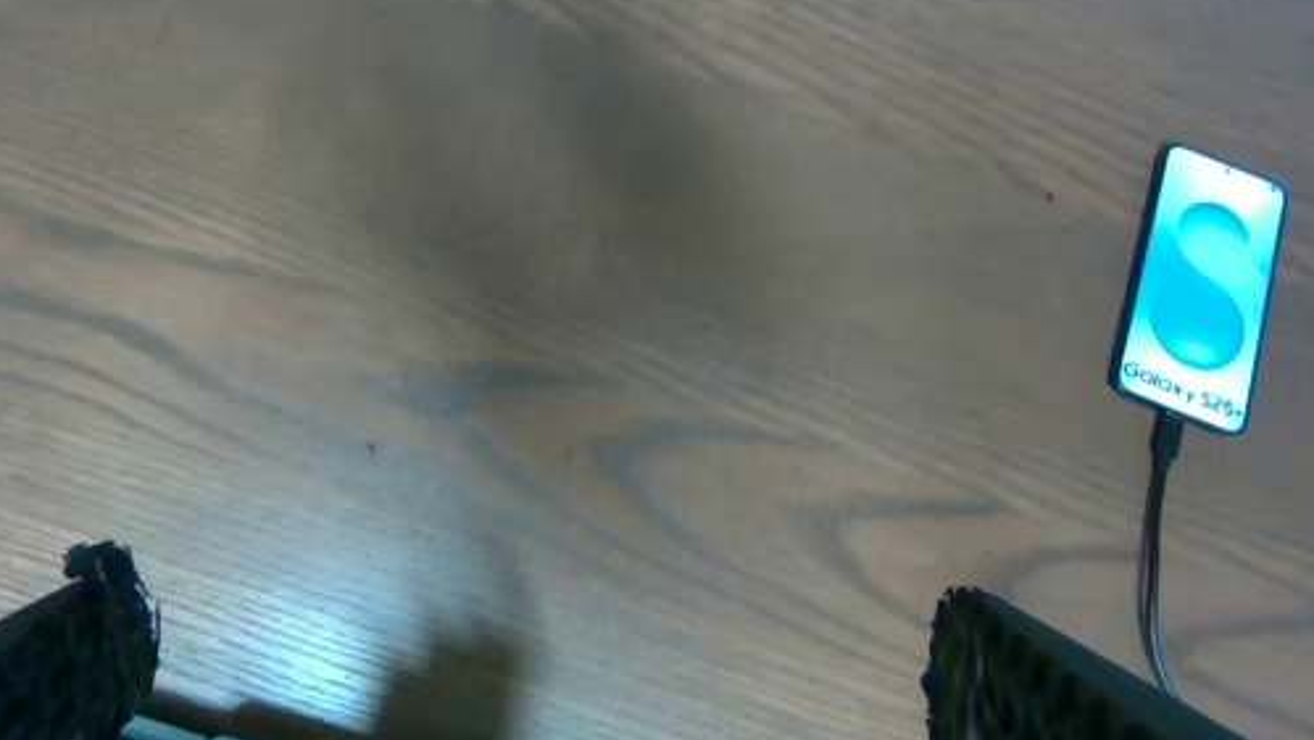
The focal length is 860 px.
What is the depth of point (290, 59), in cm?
45.6
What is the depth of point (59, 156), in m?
0.432
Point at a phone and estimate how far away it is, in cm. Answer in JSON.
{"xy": [1209, 235], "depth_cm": 47.9}
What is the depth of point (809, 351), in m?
0.447
